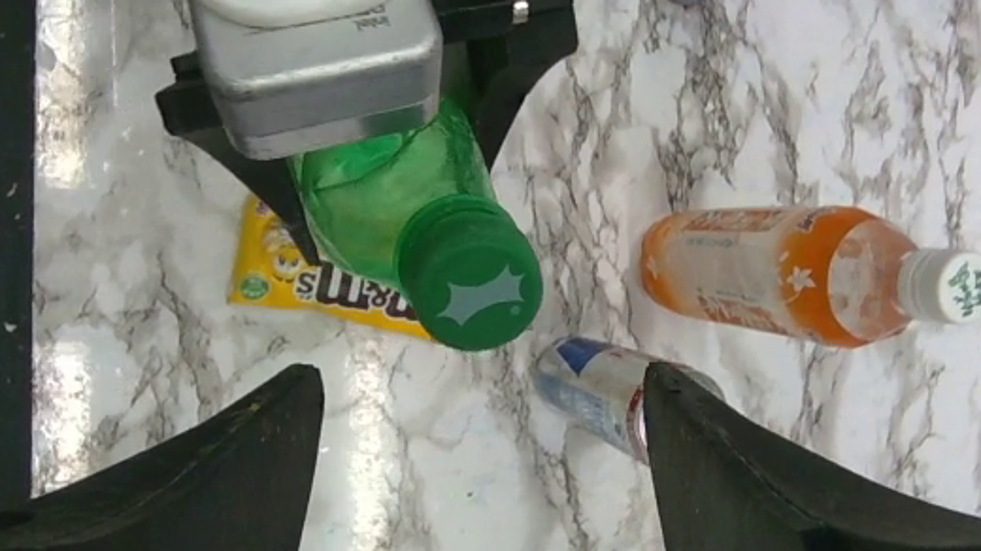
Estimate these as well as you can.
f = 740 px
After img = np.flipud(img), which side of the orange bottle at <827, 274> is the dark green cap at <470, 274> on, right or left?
left
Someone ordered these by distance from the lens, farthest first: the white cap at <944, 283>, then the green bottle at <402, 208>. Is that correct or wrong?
correct
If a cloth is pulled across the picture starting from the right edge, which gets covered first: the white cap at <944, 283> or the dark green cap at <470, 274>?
the white cap
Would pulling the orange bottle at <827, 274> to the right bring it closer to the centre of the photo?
no
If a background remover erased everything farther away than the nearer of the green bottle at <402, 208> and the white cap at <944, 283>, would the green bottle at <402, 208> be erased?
no
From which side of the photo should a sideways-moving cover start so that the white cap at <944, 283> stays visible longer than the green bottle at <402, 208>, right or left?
left
